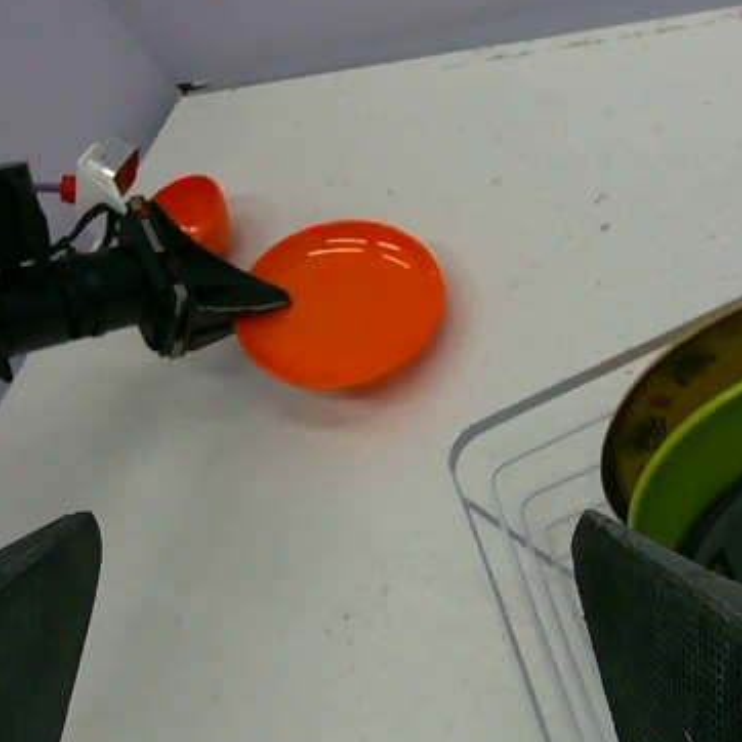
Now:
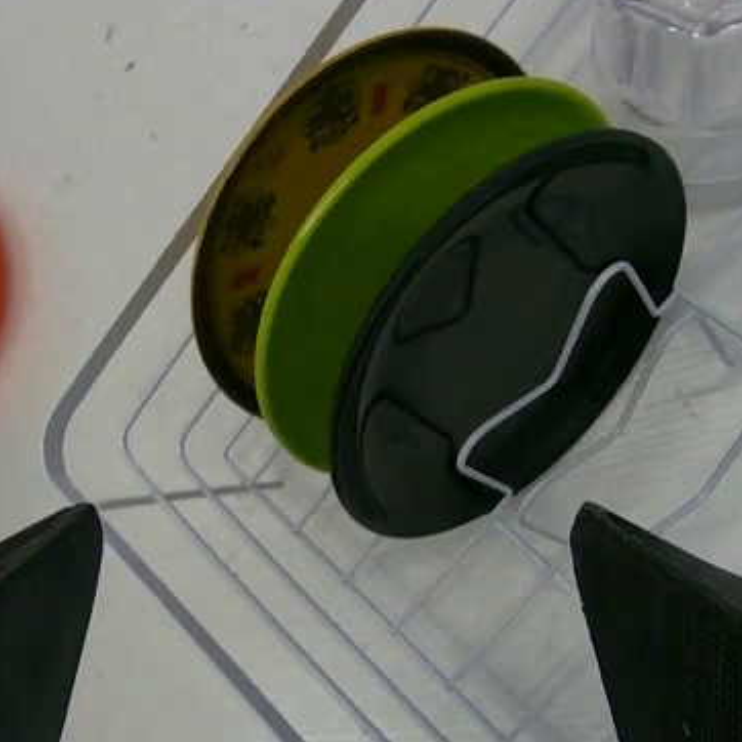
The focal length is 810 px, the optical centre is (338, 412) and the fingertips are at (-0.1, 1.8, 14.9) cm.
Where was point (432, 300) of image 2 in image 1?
out of view
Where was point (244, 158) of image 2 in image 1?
[717, 323]
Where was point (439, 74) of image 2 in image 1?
out of view
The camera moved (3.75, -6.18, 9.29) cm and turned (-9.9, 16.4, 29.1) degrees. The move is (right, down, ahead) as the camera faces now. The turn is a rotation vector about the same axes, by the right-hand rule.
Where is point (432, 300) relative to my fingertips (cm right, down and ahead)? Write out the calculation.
Match in image 1: out of view, so can't triangulate
Depth ~ 22.9 cm
Right of the camera = (x - centre x) * depth / focal length = (432 - 338) * 22.9 / 810 = 2.7 cm
Down from the camera = (y - centre y) * depth / focal length = (300 - 412) * 22.9 / 810 = -3.2 cm
Offset = (right, down, depth) - fingertips = (2.7, -3.2, 22.9) - (-0.1, 1.8, 14.9) = (2.8, -5.0, 8.0) cm
Between the fingers? no
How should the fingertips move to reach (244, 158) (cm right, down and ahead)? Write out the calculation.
Match in image 1: (717, 323)
Lens distortion: small
Corrected for the turn = (717, 323) rotated by (9.9, -16.4, -29.1) degrees = (361, 80)
Shift in x = 361 - 244 = 117 px
Pixels from centre = 361 - 338 = 23 px
Depth = (focal length * move right - pixels from centre * move ahead) / shift = (810 * 3.75 - 23 * 9.29) / 117 = (3037.5 - 213.67) / 117 = 2823.83 / 117 = 24.1 cm
Right of the camera = (x - centre x) * depth / focal length = (244 - 338) * 24.1 / 810 = -2.8 cm
Down from the camera = (y - centre y) * depth / focal length = (158 - 412) * 24.1 / 810 = -7.6 cm
Offset = (right, down, depth) - fingertips = (-2.8, -7.6, 24.1) - (-0.1, 1.8, 14.9) = (-2.7, -9.4, 9.2) cm
Between the fingers? no
